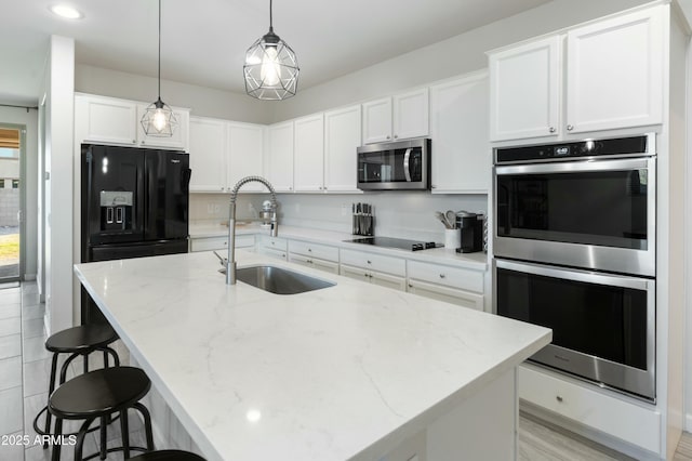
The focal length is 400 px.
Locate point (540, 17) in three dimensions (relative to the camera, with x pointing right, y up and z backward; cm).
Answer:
(138, 151, -287)

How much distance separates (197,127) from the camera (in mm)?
4520

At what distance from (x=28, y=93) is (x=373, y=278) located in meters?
5.16

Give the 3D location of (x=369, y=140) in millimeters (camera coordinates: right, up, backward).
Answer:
(213, 828, -3713)

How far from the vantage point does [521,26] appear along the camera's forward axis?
9.77 ft

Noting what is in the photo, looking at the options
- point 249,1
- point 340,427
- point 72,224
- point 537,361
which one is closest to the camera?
point 340,427

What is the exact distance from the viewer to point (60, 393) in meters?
1.46

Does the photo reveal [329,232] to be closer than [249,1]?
No

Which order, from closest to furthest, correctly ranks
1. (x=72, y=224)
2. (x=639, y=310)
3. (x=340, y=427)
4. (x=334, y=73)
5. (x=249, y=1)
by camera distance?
(x=340, y=427), (x=639, y=310), (x=249, y=1), (x=72, y=224), (x=334, y=73)

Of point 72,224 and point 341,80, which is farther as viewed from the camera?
point 341,80

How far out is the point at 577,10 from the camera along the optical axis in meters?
2.69

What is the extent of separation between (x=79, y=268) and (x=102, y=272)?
222mm

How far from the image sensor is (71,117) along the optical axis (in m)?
3.45

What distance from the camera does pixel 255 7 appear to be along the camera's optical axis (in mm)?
2881

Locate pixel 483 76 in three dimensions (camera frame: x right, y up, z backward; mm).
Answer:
(956, 1069, -2809)

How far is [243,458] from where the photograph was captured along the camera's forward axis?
65 centimetres

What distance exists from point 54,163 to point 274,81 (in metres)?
2.69

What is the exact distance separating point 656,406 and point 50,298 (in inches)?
171

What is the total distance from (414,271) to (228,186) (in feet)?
9.09

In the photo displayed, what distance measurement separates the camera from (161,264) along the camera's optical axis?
243cm

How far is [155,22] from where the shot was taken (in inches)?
124

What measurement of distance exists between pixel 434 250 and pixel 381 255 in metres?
0.43

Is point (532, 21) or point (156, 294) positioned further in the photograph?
point (532, 21)
